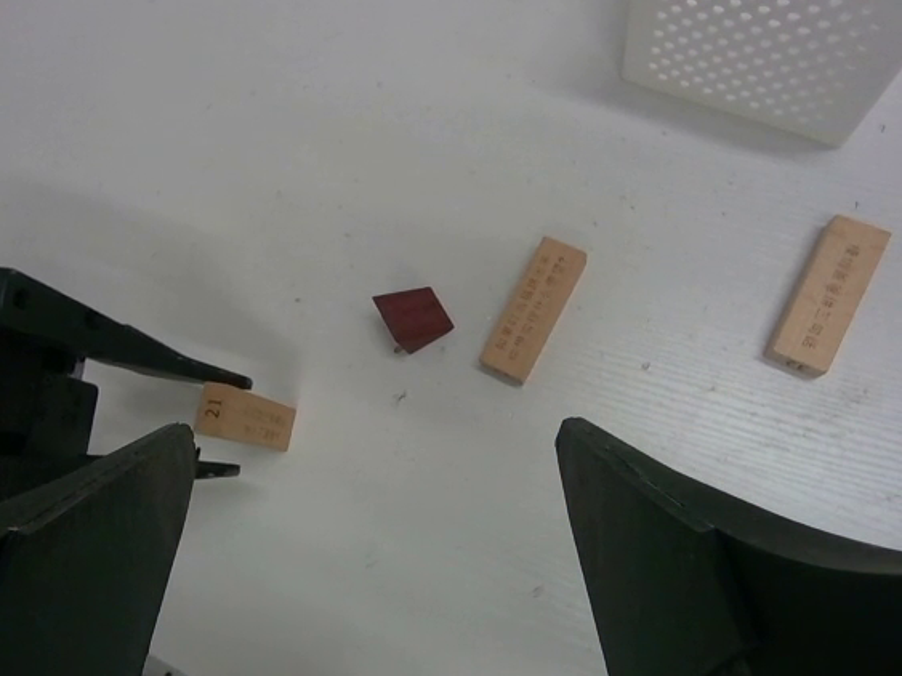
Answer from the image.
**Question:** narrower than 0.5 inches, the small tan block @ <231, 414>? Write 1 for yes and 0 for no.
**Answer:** 0

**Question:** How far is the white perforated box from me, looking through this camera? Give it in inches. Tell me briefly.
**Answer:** I'd estimate 10.9 inches.

